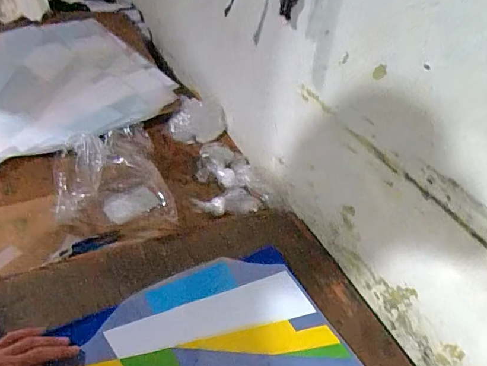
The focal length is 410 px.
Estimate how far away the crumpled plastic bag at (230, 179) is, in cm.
89.3
